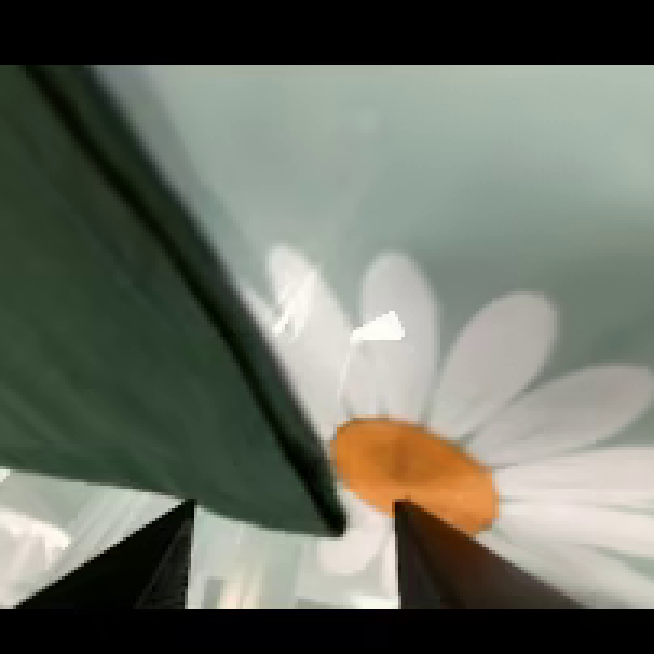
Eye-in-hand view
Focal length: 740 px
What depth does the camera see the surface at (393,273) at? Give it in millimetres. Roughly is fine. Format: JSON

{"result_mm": 131}

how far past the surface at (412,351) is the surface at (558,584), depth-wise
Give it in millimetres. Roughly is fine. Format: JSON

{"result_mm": 30}

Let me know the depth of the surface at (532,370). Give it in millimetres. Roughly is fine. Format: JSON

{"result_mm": 132}

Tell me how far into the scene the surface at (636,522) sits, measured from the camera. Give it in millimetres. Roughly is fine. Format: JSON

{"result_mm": 145}

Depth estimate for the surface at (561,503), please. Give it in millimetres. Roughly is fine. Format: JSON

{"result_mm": 151}

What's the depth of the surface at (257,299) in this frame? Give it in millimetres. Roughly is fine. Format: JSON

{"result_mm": 150}

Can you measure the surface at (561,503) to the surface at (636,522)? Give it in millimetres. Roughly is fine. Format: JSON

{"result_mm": 14}

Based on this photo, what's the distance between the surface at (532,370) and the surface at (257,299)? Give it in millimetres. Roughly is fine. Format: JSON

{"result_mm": 55}

